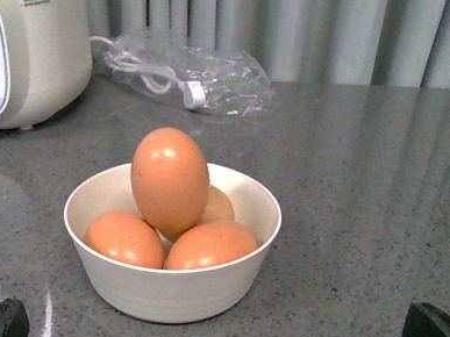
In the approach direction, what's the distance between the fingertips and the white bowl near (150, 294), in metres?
0.095 metres

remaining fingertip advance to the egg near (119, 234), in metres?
0.129 metres

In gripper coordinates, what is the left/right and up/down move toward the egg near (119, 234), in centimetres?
left: 3.5 centimetres, down: 6.4 centimetres

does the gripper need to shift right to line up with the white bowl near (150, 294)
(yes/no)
no

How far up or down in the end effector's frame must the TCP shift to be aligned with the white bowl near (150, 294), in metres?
down: 0.075 metres

